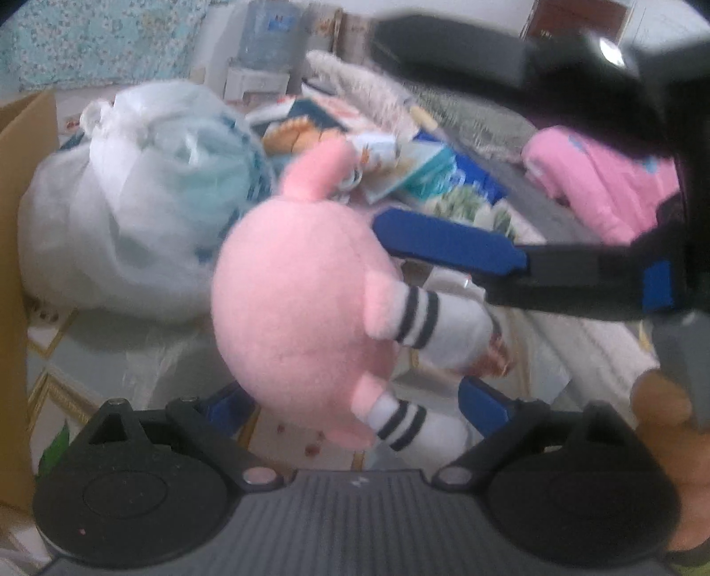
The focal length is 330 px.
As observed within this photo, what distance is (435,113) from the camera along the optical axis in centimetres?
57.9

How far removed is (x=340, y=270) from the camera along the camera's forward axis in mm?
100

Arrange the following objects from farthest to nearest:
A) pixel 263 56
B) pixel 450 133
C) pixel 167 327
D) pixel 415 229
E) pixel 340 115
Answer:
1. pixel 263 56
2. pixel 450 133
3. pixel 340 115
4. pixel 167 327
5. pixel 415 229

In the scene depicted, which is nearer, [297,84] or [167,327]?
[167,327]

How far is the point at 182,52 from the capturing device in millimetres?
1124

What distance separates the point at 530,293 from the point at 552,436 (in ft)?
0.193

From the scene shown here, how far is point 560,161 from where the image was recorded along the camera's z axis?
49.0 centimetres

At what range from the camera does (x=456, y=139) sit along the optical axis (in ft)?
1.482

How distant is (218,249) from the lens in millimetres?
184

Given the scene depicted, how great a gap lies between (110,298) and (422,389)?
0.206 meters

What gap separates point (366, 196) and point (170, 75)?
168.9 centimetres

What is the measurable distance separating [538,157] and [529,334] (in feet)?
1.347

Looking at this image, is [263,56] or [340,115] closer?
[340,115]

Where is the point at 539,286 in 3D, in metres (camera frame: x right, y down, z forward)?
(0.070, -0.006, 0.114)

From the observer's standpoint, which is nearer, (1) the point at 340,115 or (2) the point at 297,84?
(1) the point at 340,115

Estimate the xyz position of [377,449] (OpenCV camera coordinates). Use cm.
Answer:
(1.1, 8.3, 17.4)

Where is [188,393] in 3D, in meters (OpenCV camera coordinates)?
(-0.096, 0.052, 0.165)

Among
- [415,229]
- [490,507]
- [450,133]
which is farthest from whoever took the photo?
[450,133]

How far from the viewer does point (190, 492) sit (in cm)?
5.0

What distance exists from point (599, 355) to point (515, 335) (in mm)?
89

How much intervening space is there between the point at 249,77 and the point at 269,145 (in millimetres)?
1441

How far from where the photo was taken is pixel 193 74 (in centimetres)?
126.4

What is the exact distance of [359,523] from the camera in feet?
0.157
